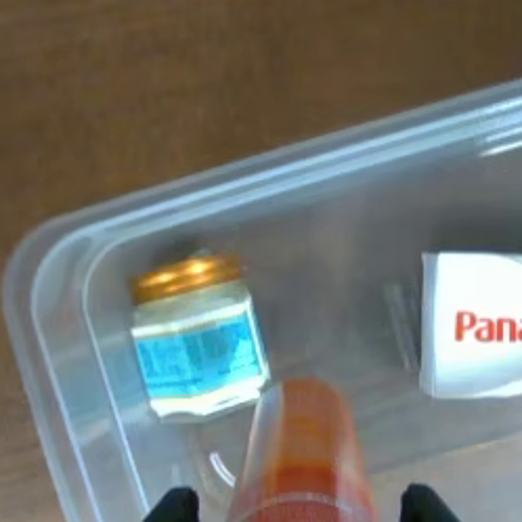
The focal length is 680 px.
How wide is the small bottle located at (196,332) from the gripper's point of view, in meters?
0.040 m

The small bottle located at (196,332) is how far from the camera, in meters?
0.219 m

